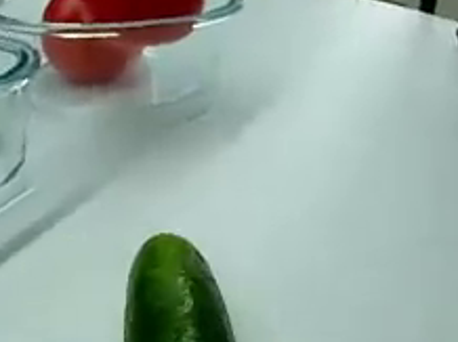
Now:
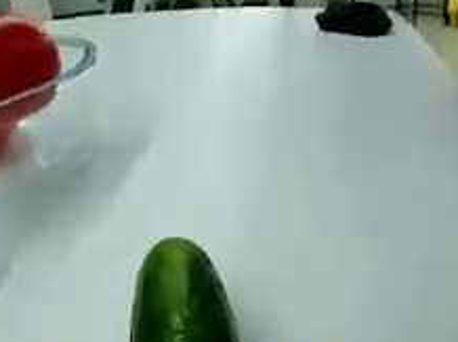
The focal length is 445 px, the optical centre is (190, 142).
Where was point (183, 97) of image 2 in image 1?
[313, 71]
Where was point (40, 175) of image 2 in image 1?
[151, 108]
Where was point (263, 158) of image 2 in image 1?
[381, 153]
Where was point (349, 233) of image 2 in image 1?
[449, 256]
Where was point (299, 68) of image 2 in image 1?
[431, 76]
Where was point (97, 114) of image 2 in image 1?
[224, 64]
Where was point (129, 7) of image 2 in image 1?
out of view
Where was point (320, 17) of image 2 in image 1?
out of view
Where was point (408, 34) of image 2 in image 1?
out of view
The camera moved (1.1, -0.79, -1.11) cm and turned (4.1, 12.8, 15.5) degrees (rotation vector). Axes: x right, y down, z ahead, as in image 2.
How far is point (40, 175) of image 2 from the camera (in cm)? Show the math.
Match in image 1: (151, 108)
Lens distortion: too large to triangulate
Depth by eye: about 27.6 cm
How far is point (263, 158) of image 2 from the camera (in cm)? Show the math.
Match in image 1: (381, 153)
Lens distortion: too large to triangulate
Depth by eye: about 26.9 cm
